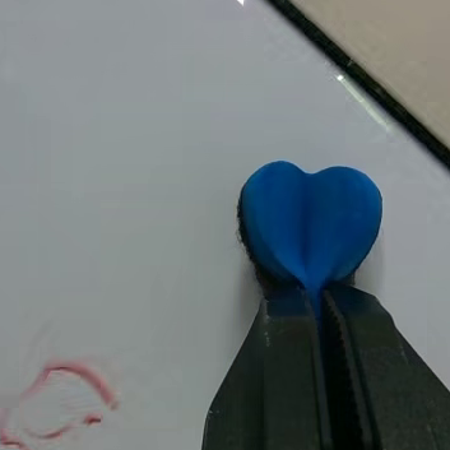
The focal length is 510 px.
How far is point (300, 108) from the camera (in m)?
0.116
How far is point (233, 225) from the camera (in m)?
0.115
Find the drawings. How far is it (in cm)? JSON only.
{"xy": [50, 408], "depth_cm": 11.7}
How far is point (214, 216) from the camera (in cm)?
11.6
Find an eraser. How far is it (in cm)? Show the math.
Pixel: (310, 226)
Edge pixels: (253, 172), (361, 261)
Size in pixels = sqrt((361 - 253)**2 + (261 - 172)**2) = 140 px
Real size ~ 2.8 cm
Distance from the camera = focal length * real size / size in pixels = 510 * 2.8 / 140 = 10.2 cm
